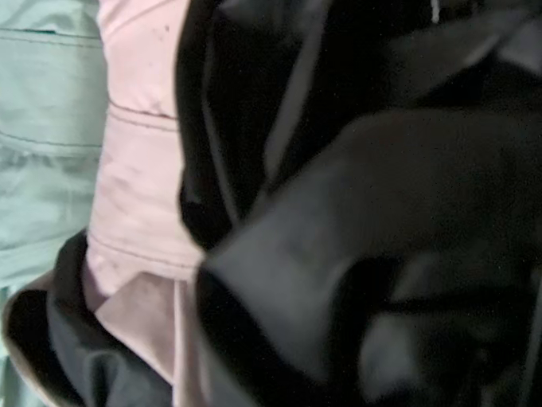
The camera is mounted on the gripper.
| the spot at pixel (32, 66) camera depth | 17.3 cm |
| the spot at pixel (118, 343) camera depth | 13.1 cm |
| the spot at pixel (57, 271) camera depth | 14.5 cm |
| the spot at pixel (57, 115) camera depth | 17.3 cm |
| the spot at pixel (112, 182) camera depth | 13.6 cm |
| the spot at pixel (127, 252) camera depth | 13.4 cm |
